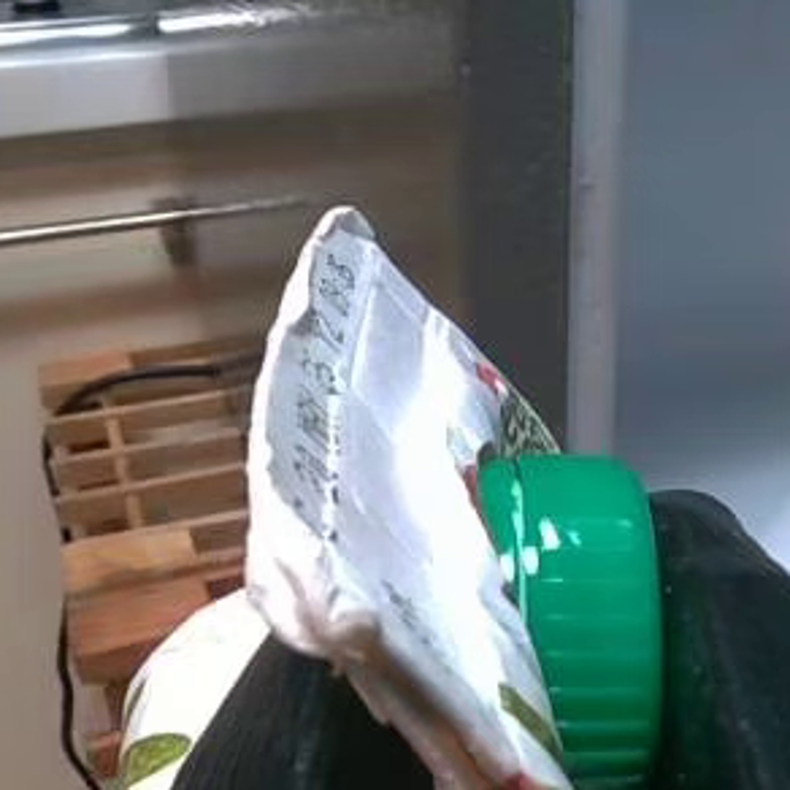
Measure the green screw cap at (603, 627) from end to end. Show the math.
Real span ≈ 2.4 cm
Endpoints: (548, 456), (650, 773)
Span in pixels = √((650 − 548)² + (773 − 456)²) = 333 px
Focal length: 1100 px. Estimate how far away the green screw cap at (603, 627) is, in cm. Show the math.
Depth = focal length × real span ÷ span in pixels = 1100 × 2.4 ÷ 333 = 7.9 cm
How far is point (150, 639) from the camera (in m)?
0.377
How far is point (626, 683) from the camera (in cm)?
7.1
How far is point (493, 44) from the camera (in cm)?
18.0
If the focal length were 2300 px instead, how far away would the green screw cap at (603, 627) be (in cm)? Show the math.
Depth = focal length × real span ÷ span in pixels = 2300 × 2.4 ÷ 333 = 16.6 cm
